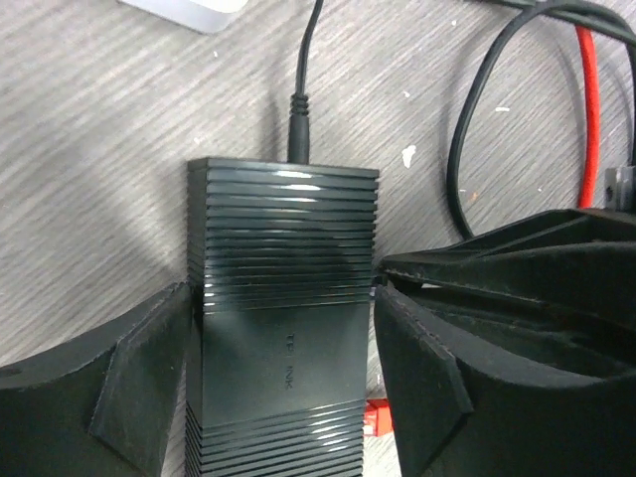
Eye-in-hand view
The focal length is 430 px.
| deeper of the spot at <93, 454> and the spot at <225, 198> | the spot at <225, 198> |
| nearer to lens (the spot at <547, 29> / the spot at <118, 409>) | the spot at <118, 409> |
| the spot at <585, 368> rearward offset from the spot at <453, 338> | 27 mm |
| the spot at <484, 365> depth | 78 mm |
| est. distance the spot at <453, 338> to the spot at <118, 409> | 72 mm |
